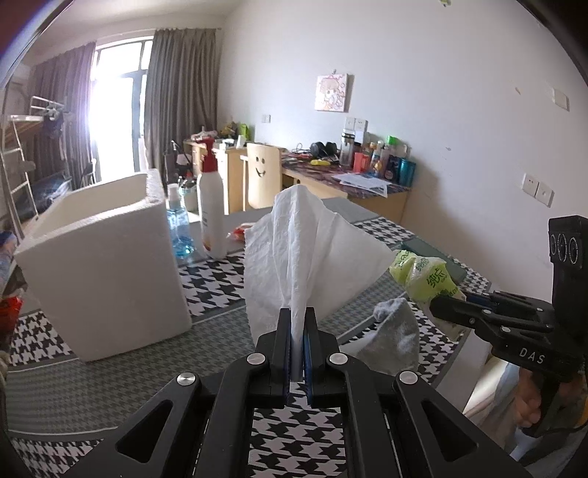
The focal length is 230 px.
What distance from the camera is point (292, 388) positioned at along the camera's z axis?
0.199 m

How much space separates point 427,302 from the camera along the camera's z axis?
0.156 m

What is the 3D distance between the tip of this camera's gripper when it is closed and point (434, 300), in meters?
0.110

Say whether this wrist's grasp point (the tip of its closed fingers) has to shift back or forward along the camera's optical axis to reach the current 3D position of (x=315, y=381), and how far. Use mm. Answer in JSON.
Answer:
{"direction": "back", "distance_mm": 60}

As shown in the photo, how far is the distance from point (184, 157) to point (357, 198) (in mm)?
2705

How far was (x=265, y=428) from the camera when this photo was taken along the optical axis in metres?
0.159

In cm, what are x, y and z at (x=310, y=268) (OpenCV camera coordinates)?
(0.8, 0.6, 11.6)

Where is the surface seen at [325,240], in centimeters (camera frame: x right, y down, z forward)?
(1.8, -0.9, 13.2)

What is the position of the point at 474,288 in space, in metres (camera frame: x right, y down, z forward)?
(0.378, 0.067, 0.363)

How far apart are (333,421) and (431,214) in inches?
47.17

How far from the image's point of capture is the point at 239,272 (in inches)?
13.64

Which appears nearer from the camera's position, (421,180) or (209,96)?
(421,180)

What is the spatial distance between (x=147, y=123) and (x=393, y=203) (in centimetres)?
343.3

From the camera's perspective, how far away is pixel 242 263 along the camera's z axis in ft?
1.207

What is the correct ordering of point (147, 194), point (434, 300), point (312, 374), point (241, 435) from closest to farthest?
point (241, 435) → point (312, 374) → point (434, 300) → point (147, 194)

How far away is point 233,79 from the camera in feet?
7.497

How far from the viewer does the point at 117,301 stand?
0.535 ft

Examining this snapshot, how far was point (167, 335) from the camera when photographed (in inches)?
8.66

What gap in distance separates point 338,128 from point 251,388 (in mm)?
1630

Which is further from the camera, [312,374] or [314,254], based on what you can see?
[314,254]

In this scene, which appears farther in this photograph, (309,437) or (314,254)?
(309,437)

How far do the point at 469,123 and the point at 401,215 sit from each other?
0.679m

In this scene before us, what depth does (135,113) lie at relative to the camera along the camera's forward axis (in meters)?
2.262

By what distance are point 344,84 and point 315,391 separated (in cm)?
166.4

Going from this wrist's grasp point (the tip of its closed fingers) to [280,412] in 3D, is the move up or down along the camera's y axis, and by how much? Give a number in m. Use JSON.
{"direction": "down", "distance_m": 0.111}

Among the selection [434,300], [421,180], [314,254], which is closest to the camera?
[314,254]

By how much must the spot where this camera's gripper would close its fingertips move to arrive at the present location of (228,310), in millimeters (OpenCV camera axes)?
(-87, 35, 149)
